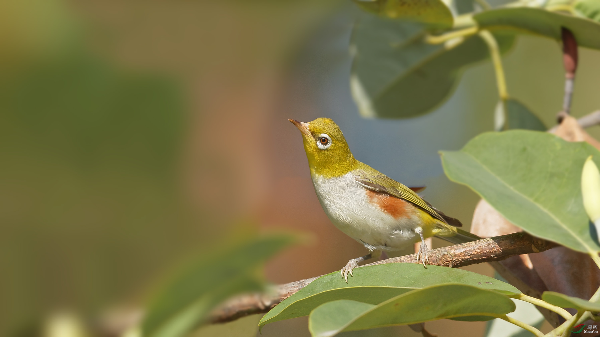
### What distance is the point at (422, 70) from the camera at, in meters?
Approximately 0.357 m.

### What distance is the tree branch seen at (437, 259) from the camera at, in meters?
Approximately 0.239 m.

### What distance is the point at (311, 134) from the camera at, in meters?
Approximately 0.318 m.

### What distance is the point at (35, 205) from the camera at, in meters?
Approximately 0.119 m.

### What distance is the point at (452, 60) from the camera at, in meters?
Approximately 0.353 m.

